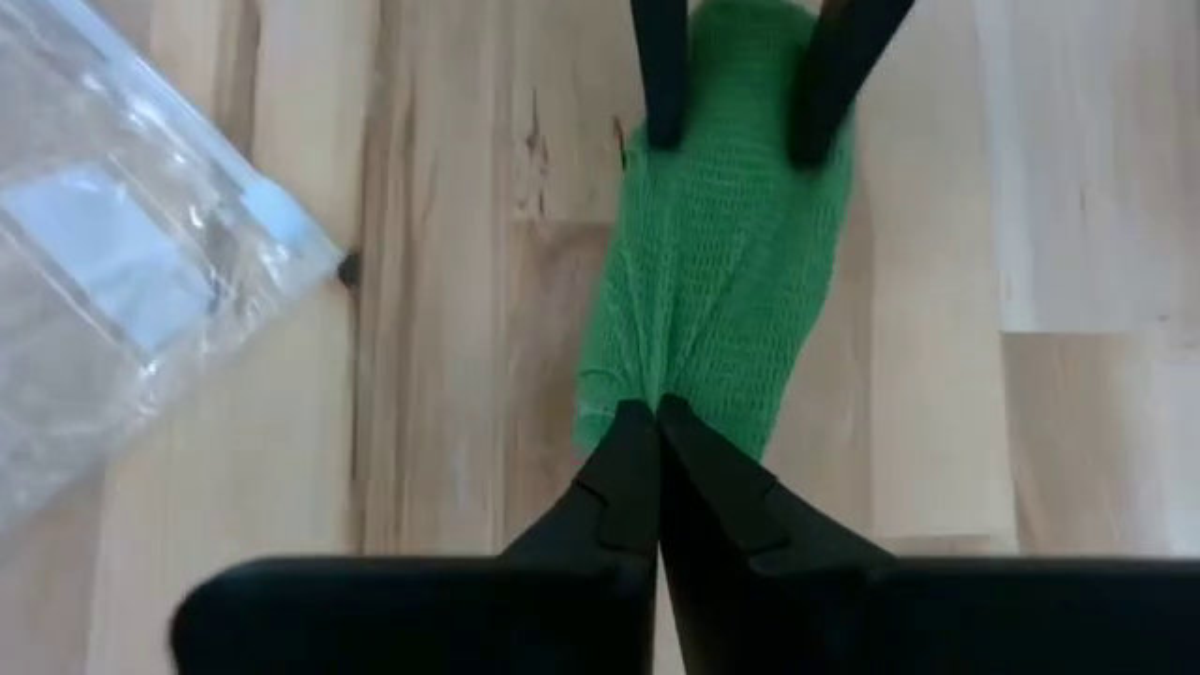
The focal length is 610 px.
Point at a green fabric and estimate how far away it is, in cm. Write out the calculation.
Location: (719, 269)
Opposite edges: (619, 210), (833, 259)
Size in pixels = sqrt((833 - 619)**2 + (259 - 210)**2) = 220 px
Physical size ~ 5.0 cm
Distance = focal length * physical size / size in pixels = 610 * 5.0 / 220 = 13.9 cm
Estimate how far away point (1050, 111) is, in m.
0.167
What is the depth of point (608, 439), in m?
0.088
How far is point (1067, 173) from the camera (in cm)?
16.5
